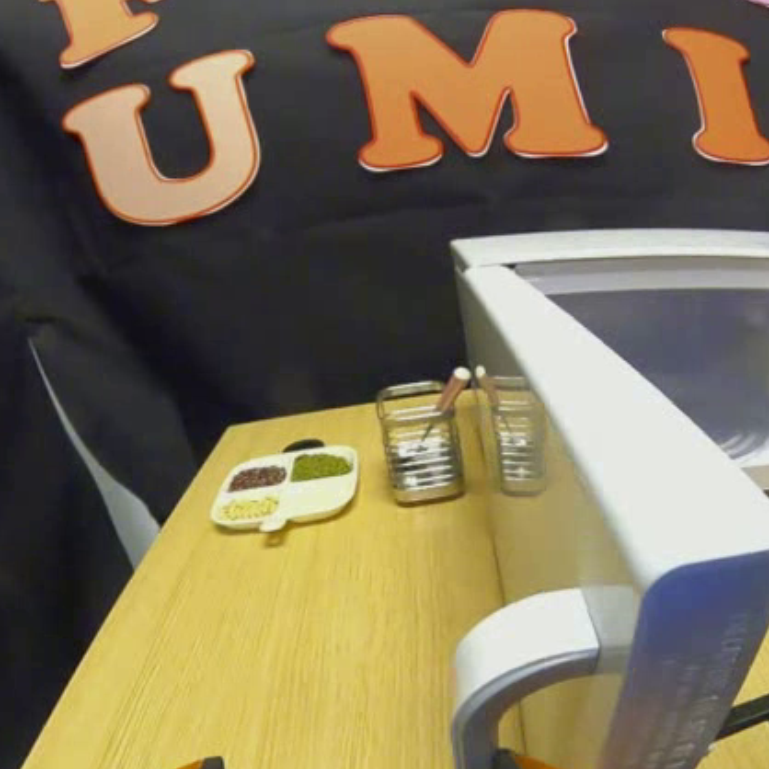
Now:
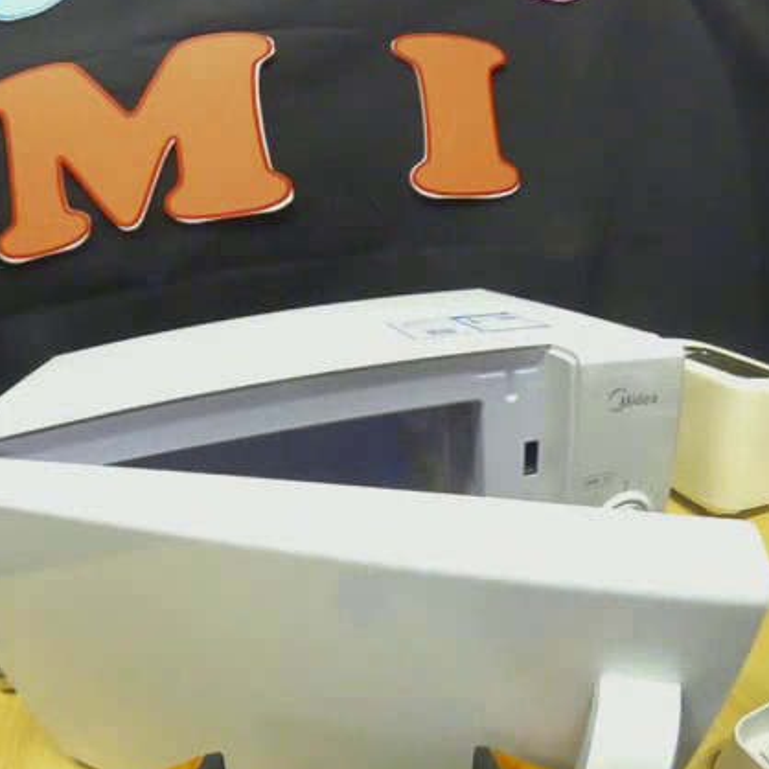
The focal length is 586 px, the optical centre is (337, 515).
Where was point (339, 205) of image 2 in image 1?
[636, 157]
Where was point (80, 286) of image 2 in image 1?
[426, 197]
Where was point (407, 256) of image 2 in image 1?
[693, 204]
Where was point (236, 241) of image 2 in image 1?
[559, 176]
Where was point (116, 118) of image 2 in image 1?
[457, 66]
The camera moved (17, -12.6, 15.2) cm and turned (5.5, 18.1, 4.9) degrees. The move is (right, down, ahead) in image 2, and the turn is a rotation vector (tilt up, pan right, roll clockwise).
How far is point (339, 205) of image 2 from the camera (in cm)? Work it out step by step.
In image 1: (636, 157)
Lens distortion: too large to triangulate
Estimated depth ≈ 61.3 cm
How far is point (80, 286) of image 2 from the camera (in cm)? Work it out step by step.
In image 1: (426, 197)
Lens distortion: too large to triangulate
Estimated depth ≈ 61.4 cm
